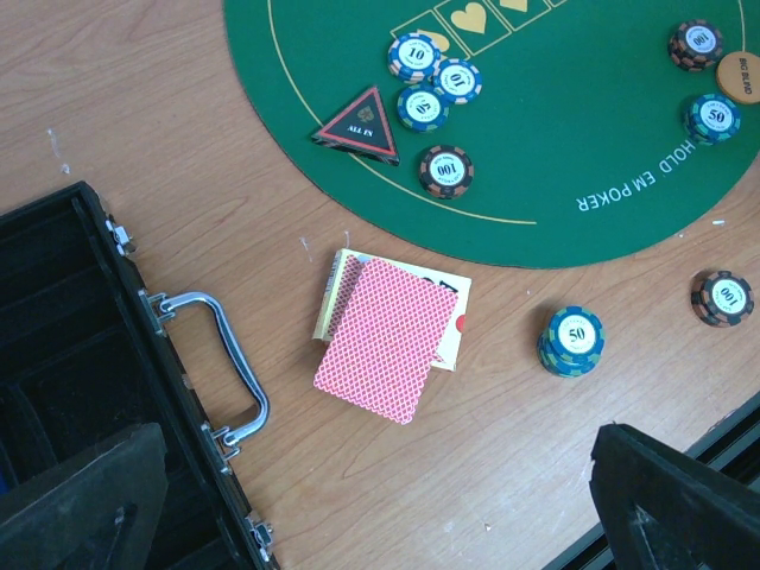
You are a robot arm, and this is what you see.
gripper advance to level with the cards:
182 millimeters
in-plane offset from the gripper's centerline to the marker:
14 millimeters to the left, 37 millimeters up
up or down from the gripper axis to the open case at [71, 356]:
down
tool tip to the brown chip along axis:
279 millimeters
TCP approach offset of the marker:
297 millimeters
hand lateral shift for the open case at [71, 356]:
198 millimeters to the left
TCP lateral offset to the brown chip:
50 millimeters to the right
